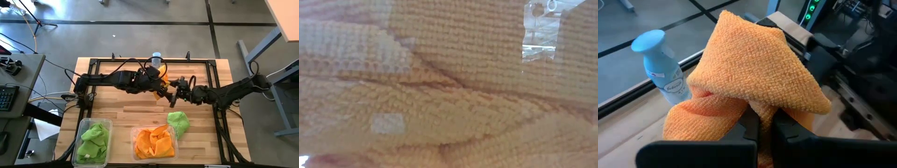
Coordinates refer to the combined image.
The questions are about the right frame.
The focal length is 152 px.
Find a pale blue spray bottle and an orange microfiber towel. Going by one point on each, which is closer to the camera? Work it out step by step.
Pale blue spray bottle: pixel (661, 70), depth ≈ 26.7 cm
Orange microfiber towel: pixel (757, 70), depth ≈ 8.7 cm
Compare the depths: 8.7 < 26.7
Closer to the camera: orange microfiber towel
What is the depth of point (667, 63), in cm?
26.9
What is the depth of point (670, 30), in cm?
177.9
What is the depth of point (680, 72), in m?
0.309
